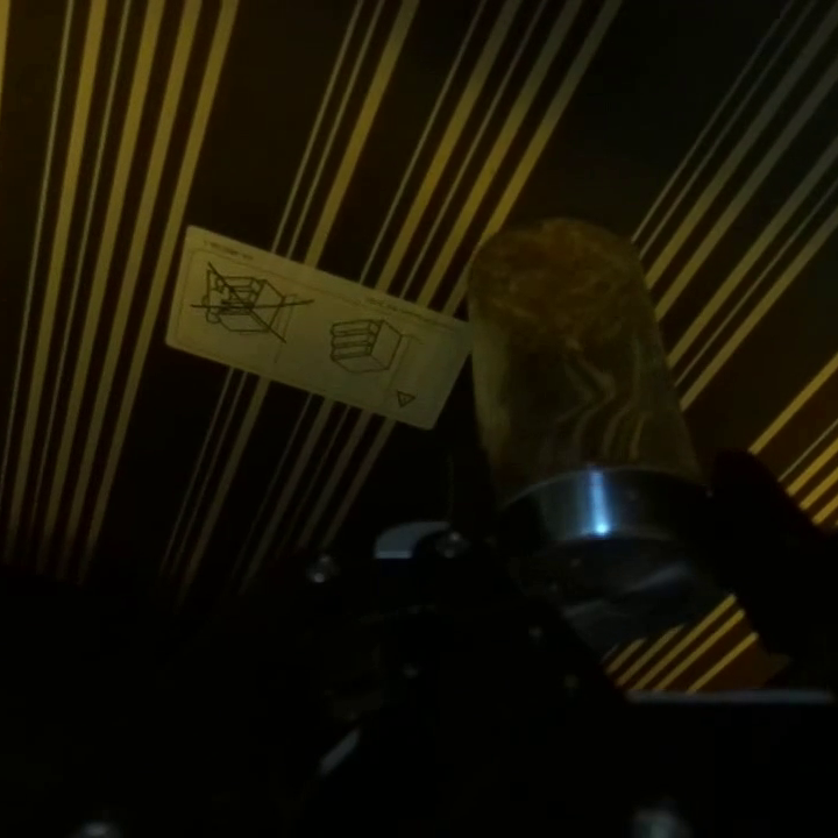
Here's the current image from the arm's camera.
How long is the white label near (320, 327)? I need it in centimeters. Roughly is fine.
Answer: about 10 cm
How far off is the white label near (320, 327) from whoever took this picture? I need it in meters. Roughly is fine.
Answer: about 0.29 m
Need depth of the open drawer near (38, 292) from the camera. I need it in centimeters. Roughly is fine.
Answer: about 29 cm
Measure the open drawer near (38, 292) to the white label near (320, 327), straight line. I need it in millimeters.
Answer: about 96 mm
